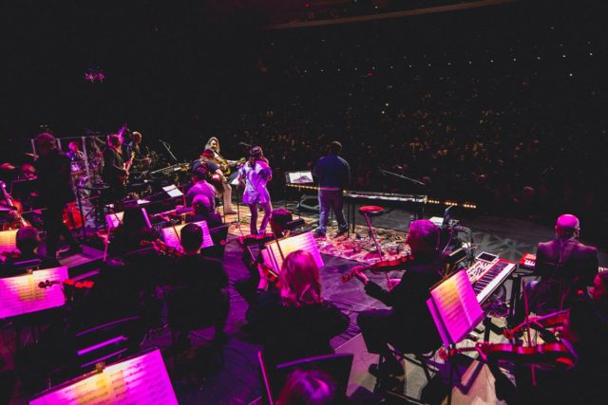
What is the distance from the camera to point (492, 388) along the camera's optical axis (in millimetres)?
3393

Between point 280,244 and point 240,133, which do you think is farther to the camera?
point 240,133

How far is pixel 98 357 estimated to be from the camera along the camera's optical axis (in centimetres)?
283

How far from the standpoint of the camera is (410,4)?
927 cm

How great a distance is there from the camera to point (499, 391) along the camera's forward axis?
8.80ft

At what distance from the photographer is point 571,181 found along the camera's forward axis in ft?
29.1

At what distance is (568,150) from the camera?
885 centimetres

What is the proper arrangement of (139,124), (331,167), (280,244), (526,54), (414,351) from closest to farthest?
(414,351) < (280,244) < (331,167) < (526,54) < (139,124)

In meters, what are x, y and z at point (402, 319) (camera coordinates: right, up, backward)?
(0.80, -0.95, -3.15)

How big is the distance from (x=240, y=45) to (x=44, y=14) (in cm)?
577

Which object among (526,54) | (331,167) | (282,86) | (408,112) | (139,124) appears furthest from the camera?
(139,124)

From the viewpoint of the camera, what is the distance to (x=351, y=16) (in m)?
10.5

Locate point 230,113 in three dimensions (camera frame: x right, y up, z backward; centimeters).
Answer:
(-269, 327, -1416)

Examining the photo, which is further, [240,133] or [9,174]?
[240,133]

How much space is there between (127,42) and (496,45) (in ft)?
32.5

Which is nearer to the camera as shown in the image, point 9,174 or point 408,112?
point 9,174

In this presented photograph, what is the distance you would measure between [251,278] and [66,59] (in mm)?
11548

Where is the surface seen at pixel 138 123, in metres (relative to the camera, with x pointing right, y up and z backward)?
(-6.51, 3.09, -15.20)

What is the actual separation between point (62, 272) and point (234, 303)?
2242mm

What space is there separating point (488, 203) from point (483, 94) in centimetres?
274

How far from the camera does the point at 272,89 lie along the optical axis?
43.1ft

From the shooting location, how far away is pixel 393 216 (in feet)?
30.4

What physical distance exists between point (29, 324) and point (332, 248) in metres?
4.71
